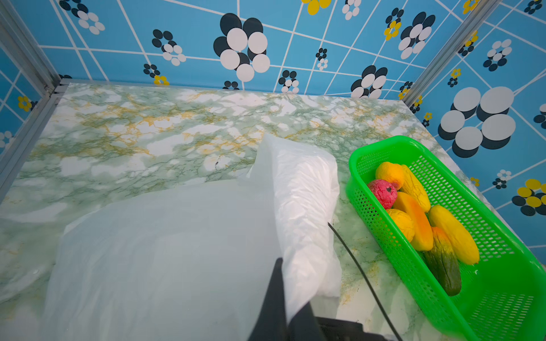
Which object has the greater depth, the surface at (82, 45) or the surface at (444, 26)?
[1] the surface at (82, 45)
[2] the surface at (444, 26)
2
Which object has the greater depth, the surface at (500, 69) or the surface at (510, 280)?
[1] the surface at (510, 280)
[2] the surface at (500, 69)
2
Say the depth of the surface at (270, 102).
[1] 59.8 centimetres
[2] 30.8 centimetres
1
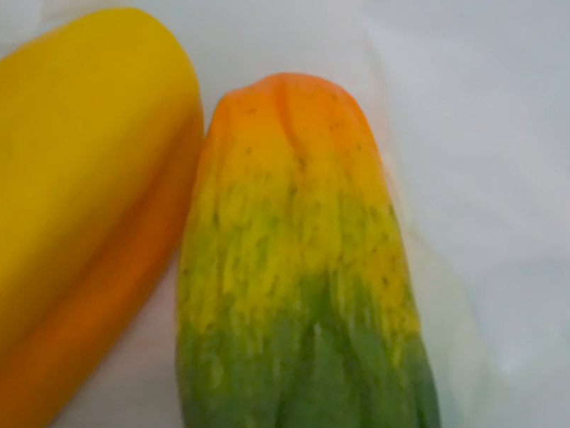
Say the depth of the surface at (355, 265).
[1] 7.7 centimetres
[2] 15.0 centimetres
1
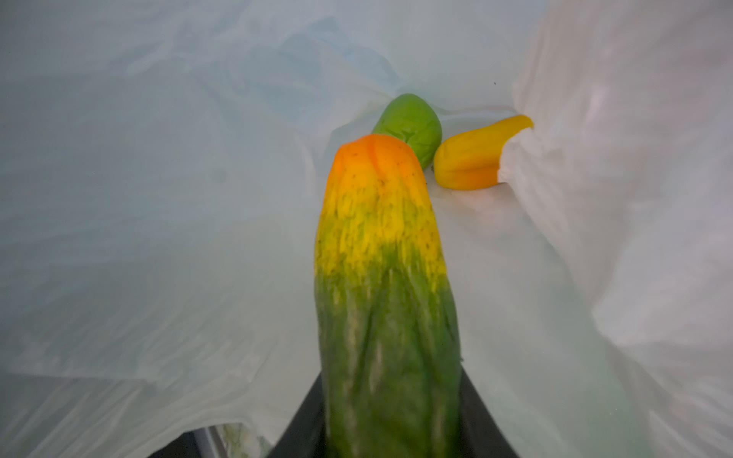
Say the depth of the surface at (376, 366).
[1] 3.1 centimetres
[2] 12.4 centimetres
[3] 6.2 centimetres
3
